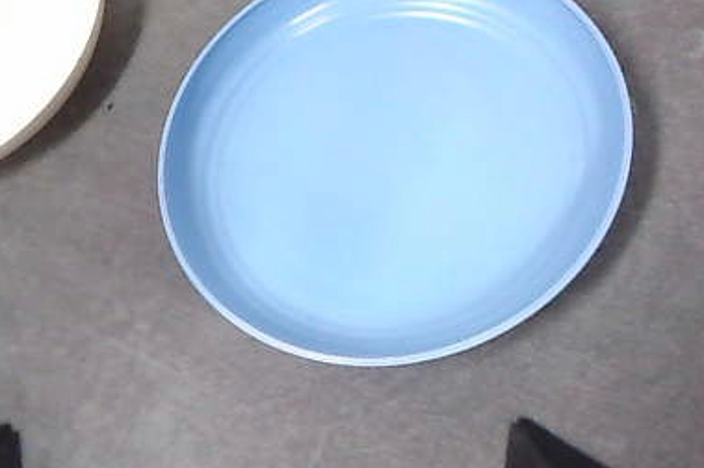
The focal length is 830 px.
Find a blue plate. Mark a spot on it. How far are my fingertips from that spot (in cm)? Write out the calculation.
Where the fingertips would meet: at (270, 449), depth ≈ 12.3 cm
Blue plate: at (394, 153), depth ≈ 37.6 cm
Forward = object depth - fingertip depth = 37.6 - 12.3 = 25.3 cm
Right of the fingertips ≈ 5.8 cm
Down from the fingertips ≈ -7.2 cm
Total distance = sqrt(forward^2 + right^2 + down^2) = sqrt(25.3^2 + 5.8^2 + (-7.2)^2) = 26.9 cm
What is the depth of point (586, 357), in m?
0.325
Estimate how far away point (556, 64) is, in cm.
36.2
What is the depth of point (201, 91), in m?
0.397
